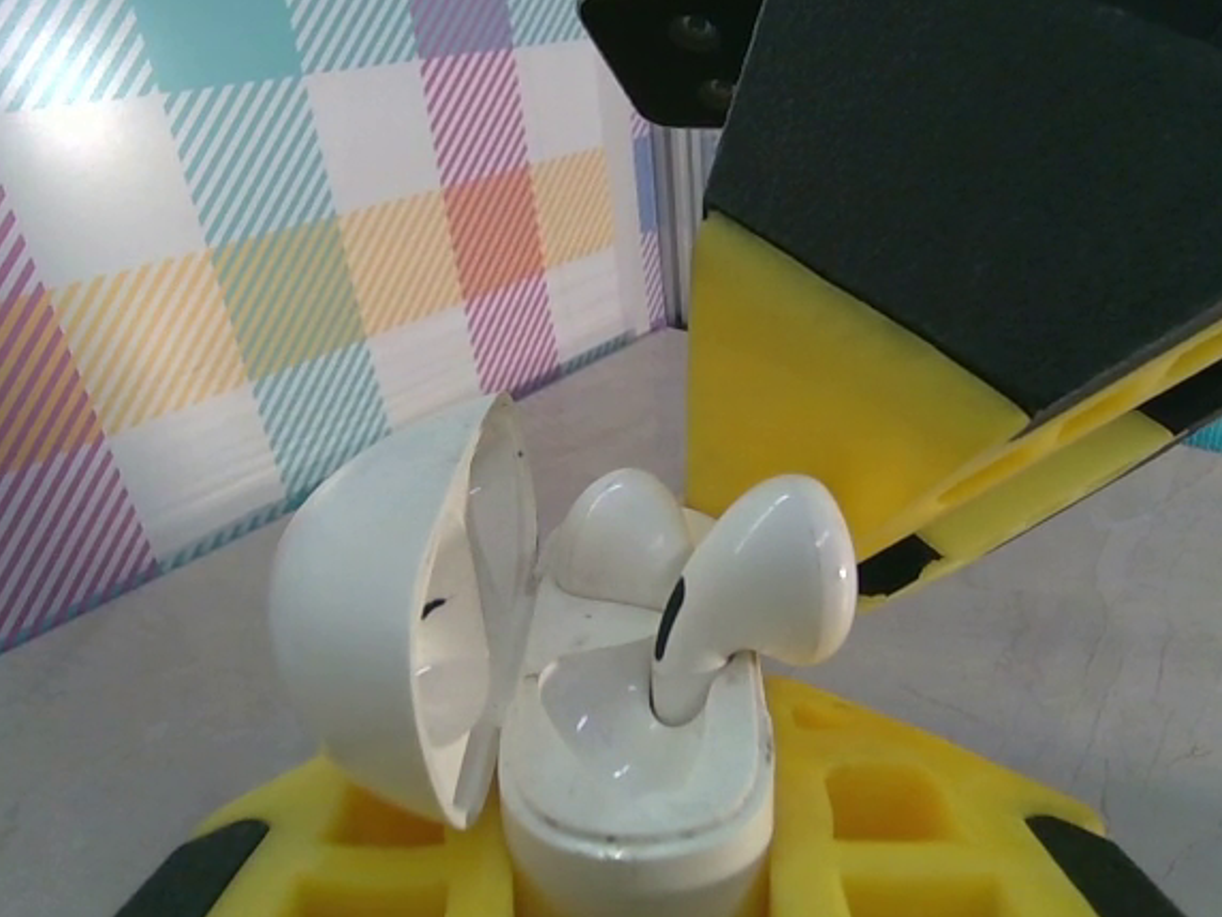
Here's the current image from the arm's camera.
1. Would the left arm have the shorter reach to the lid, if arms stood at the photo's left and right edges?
Yes.
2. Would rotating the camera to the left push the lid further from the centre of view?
No.
